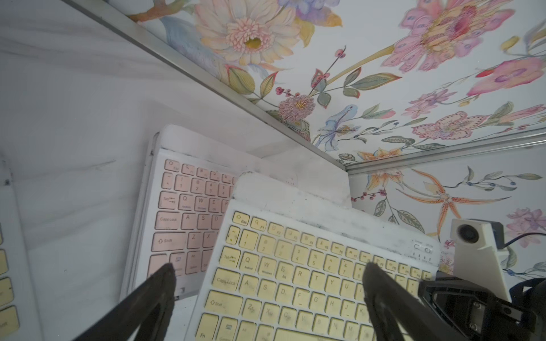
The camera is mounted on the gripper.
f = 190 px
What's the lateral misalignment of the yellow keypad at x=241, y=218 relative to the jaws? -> 1 inch left
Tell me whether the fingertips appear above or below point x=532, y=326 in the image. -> above
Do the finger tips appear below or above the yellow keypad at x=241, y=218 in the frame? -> below
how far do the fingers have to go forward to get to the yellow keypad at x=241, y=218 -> 2 inches
